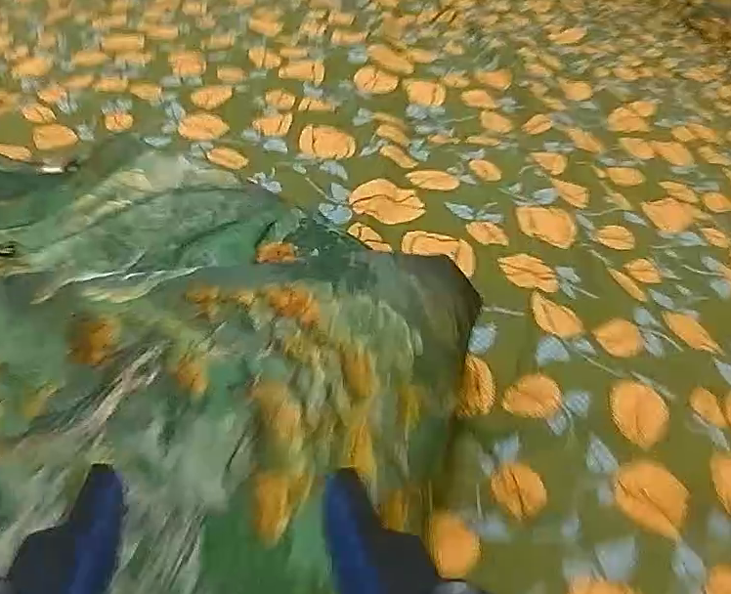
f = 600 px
[request] How distant is the point at (266,21) from the point at (561,186)? Measure in centimetres. Number only.
[reply] 44.0
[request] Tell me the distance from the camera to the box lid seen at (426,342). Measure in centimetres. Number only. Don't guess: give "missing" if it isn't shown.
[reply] missing
[request] How far apart are the point at (675,70) and the point at (2,317) in real space, point to point? Measure in centimetres. Number only.
[reply] 95.0
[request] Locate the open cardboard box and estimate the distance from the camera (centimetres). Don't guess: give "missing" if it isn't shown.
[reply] missing
[request] Do you have the bed cover in sight? Reply YES or NO.
[reply] YES
